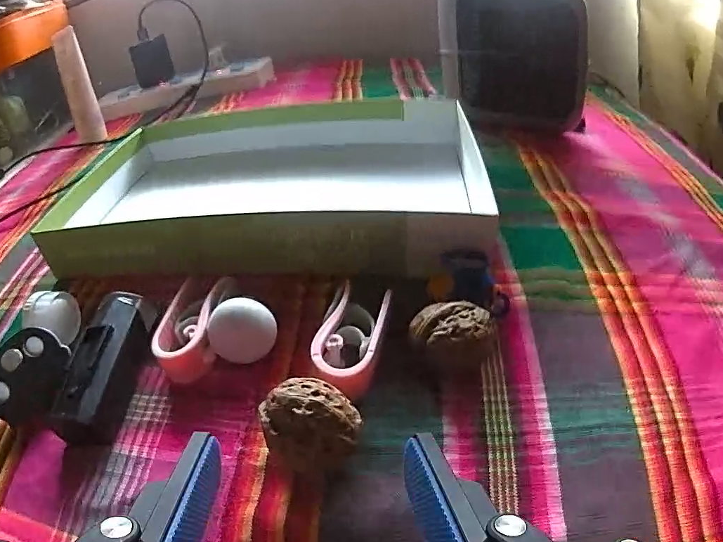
### Suppose a straight sweep across the picture passes the black key fob and then the brown walnut. Does it end on the left or right side?
Right.

### If this camera image were flipped horizontally once, which side of the brown walnut would the black key fob be on: right or left?
Right.

### Which side of the white ball would you tap to send it toward the middle of the picture, left or right?
Left.

